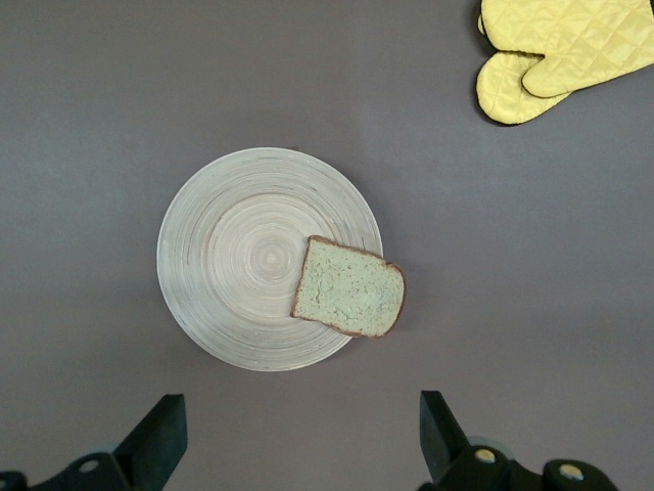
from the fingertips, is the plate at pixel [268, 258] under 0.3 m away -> No.
